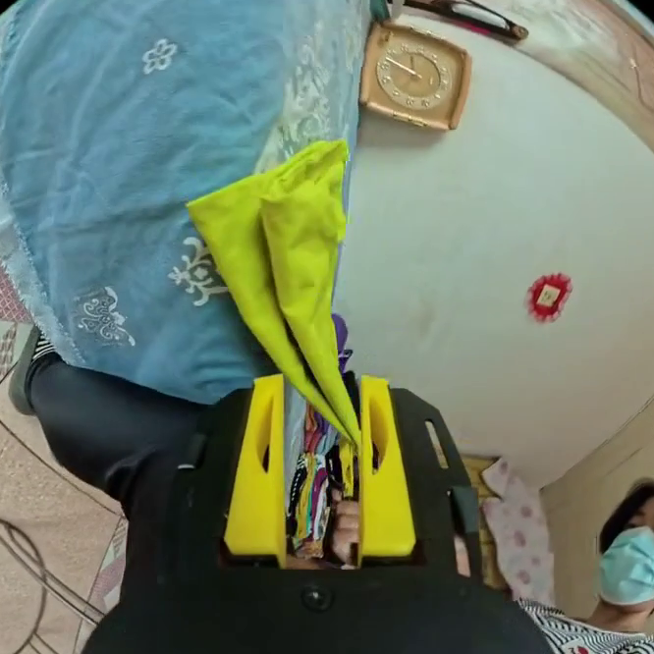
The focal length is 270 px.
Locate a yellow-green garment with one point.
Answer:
(290,244)

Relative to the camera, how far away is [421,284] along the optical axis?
139.3 cm

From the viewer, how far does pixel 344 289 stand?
4.765 feet

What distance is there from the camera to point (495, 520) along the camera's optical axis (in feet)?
5.160

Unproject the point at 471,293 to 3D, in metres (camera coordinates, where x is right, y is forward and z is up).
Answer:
(0.765, 1.363, 0.207)

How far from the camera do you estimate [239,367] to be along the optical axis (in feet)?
0.954

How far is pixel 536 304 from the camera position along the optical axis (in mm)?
1315

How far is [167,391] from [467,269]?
1405 mm

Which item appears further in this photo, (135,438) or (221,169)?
(135,438)

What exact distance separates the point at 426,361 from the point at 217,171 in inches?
65.15

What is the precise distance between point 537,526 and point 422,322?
2173 mm

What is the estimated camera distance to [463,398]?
1.753 meters

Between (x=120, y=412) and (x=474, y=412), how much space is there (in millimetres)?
2126

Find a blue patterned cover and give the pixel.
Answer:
[136, 125]

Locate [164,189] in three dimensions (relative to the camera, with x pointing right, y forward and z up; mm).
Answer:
(-116, 172, 107)

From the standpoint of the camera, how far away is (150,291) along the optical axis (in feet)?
0.744

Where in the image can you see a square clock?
(415, 74)

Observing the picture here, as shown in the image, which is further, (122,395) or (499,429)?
(499,429)

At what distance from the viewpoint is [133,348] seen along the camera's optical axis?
0.927 ft

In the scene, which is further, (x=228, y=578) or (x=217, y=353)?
(x=217, y=353)
